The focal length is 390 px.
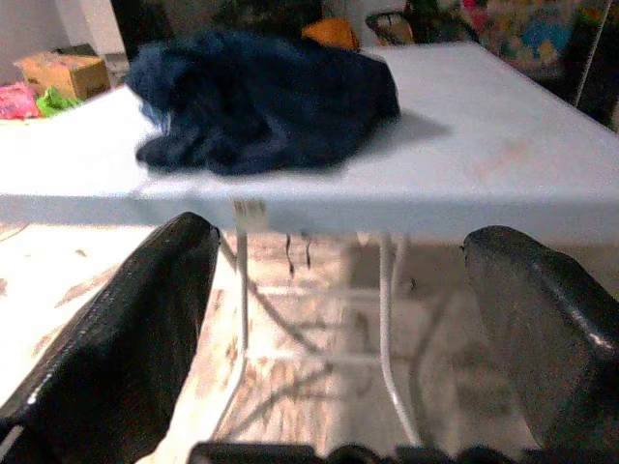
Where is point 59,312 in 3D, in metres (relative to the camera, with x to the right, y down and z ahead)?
(-0.804, 0.276, 1.263)

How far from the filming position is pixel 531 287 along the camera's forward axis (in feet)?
0.245

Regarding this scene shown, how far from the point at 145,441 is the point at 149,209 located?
31.5 centimetres

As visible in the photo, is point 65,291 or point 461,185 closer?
point 461,185

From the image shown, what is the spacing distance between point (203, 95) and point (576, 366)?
38.3 cm

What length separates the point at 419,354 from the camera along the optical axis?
104.1 centimetres

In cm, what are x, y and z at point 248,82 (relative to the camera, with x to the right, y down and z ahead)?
(-6.0, -13.9, 38.1)

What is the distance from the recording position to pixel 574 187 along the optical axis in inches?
13.12

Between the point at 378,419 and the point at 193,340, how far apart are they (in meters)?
0.926

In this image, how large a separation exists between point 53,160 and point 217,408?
71.1 cm

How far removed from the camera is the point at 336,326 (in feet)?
3.737

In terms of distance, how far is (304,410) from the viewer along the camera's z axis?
926 millimetres

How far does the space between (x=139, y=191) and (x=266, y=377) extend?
0.768 m

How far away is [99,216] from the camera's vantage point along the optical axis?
0.368 m

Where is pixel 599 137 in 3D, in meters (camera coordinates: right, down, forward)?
(0.311, -0.096, 0.424)

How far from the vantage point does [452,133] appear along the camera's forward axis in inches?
17.58

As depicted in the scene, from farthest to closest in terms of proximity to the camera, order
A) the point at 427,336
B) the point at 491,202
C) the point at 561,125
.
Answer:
the point at 427,336, the point at 561,125, the point at 491,202

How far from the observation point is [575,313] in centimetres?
6.3

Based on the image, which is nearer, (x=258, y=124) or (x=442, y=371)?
(x=258, y=124)

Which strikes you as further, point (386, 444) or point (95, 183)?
point (386, 444)

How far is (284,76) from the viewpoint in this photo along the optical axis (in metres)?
0.387

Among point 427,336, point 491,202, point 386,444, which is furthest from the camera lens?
point 427,336

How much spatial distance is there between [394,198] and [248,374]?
2.718 feet
